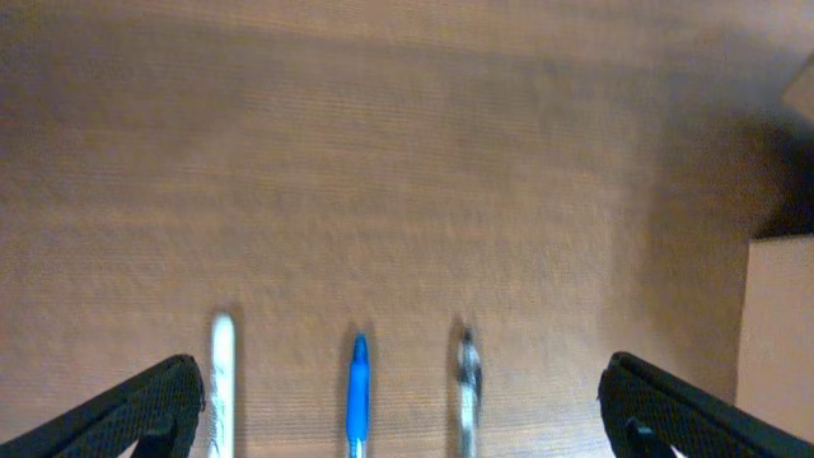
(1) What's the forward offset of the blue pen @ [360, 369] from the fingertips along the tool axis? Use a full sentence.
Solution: Depth-wise, along the approach, the blue pen @ [360, 369] lies in front of the fingers by 99 mm.
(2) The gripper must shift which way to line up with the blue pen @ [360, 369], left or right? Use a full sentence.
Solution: Relative to my fingers, the blue pen @ [360, 369] is on my left.
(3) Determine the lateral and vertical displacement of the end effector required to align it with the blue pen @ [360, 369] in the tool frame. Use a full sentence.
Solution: In the gripper's frame, pointing the fingers straight at the blue pen @ [360, 369] calls for a shift of 26 mm left and 97 mm down.
